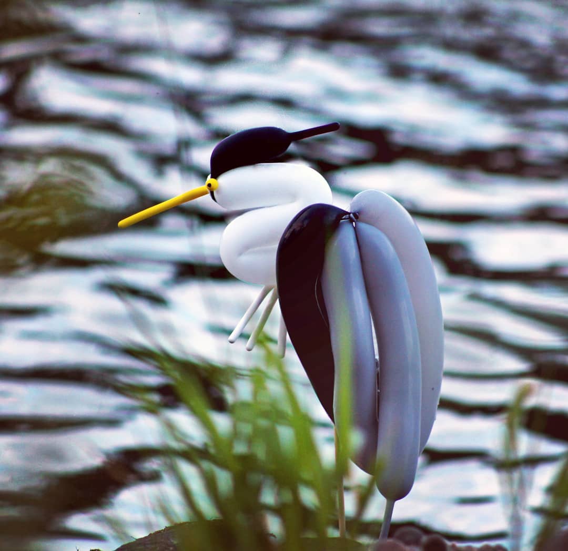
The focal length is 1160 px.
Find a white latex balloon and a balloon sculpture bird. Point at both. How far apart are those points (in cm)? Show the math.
White latex balloon: at (265, 221), depth ≈ 147.0 cm
Balloon sculpture bird: at (334, 293), depth ≈ 139.6 cm
Gap in the image plane ≈ 12.3 cm
Depth gap = 147.0 − 139.6 = 7.4 cm
Straight-line distance = √(gap in the image plane² + depth gap²) = √(12.3² + 7.4²) = 14.4 cm
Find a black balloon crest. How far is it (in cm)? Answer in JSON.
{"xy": [257, 146], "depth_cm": 148.9}
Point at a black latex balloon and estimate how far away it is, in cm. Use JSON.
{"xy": [308, 294], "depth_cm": 142.8}
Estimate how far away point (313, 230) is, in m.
1.394
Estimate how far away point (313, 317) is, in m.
1.439
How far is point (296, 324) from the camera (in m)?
1.444
